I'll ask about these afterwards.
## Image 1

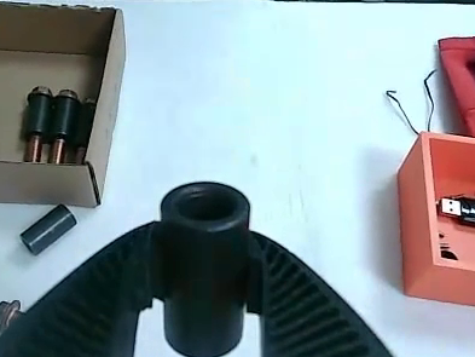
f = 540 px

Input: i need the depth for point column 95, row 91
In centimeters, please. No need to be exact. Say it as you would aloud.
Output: forty-three centimetres
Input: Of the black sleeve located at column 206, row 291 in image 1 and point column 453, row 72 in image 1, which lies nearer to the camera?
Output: the black sleeve located at column 206, row 291 in image 1
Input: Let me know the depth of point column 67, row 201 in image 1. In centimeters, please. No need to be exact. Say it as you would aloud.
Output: thirty-seven centimetres
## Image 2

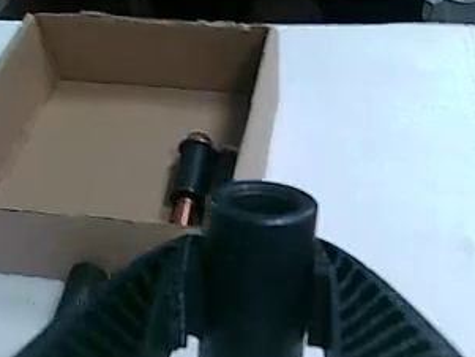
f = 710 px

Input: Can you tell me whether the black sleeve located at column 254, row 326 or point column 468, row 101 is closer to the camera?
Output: the black sleeve located at column 254, row 326
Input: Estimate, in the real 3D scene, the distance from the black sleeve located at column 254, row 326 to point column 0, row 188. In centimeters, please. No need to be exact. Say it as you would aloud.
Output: thirty centimetres
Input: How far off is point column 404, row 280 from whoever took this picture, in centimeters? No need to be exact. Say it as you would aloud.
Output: thirty-four centimetres
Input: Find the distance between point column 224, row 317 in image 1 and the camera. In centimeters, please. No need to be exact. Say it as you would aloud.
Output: thirteen centimetres
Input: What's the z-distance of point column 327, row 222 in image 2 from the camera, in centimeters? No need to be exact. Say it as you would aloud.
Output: thirty-seven centimetres
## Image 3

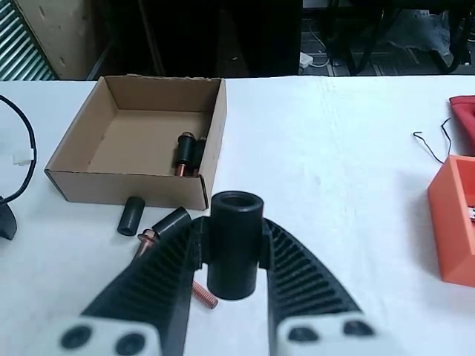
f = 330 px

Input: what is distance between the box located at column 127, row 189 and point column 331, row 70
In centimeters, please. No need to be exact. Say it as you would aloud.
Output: one hundred forty-one centimetres
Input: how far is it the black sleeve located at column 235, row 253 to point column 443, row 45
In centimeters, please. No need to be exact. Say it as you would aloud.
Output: one hundred eighty-three centimetres
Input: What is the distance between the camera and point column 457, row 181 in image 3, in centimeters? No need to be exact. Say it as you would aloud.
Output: twenty-eight centimetres
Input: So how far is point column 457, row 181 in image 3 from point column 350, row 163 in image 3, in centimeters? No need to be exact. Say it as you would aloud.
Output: ten centimetres
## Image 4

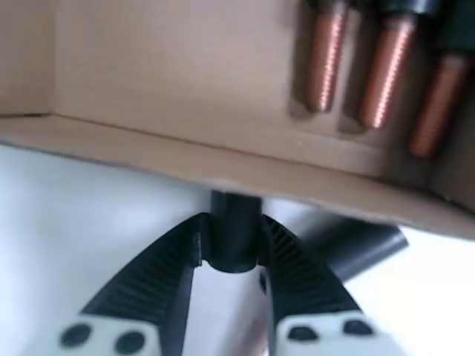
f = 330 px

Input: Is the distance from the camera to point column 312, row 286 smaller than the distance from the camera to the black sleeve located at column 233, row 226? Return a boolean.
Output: true
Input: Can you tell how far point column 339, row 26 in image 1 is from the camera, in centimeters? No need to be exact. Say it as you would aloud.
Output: fifty centimetres
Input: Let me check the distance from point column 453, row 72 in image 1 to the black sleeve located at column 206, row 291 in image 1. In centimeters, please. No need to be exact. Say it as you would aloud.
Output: forty centimetres
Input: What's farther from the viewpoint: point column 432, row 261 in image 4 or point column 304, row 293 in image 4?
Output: point column 432, row 261 in image 4
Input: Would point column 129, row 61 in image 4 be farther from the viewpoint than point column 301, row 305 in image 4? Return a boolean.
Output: true
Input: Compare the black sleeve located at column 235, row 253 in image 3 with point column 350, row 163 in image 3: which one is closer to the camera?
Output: the black sleeve located at column 235, row 253 in image 3
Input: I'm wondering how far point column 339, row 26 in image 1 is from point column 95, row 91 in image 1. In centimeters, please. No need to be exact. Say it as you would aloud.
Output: twenty-three centimetres
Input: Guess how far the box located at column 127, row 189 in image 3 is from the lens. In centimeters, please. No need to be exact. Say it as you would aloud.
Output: thirty-two centimetres
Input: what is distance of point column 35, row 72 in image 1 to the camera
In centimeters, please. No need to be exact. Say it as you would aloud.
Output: forty-four centimetres
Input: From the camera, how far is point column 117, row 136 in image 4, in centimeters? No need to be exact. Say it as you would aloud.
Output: ten centimetres
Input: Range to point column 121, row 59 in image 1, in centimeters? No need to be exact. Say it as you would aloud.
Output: forty-two centimetres
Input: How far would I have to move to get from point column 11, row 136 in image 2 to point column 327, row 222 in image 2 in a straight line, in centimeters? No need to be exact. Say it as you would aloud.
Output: nineteen centimetres
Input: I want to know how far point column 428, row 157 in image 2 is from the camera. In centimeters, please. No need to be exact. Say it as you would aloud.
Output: thirty-nine centimetres
